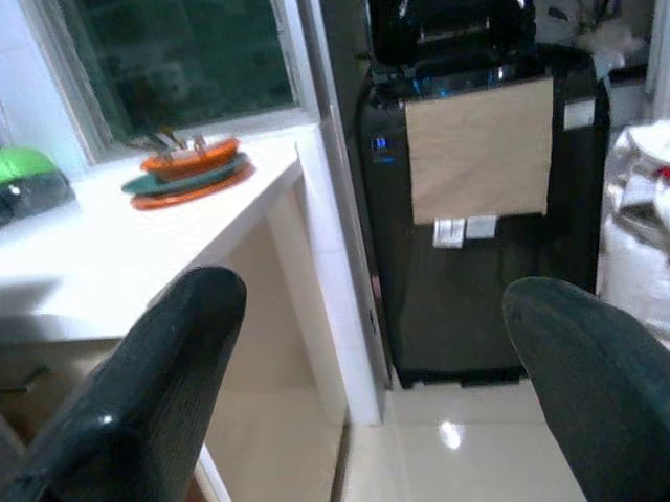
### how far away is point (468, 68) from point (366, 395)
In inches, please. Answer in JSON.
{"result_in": 32.6}

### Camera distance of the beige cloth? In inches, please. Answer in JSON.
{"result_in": 37.0}

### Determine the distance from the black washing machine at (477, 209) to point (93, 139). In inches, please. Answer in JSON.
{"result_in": 34.3}

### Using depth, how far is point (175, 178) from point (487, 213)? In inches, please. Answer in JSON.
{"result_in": 26.8}

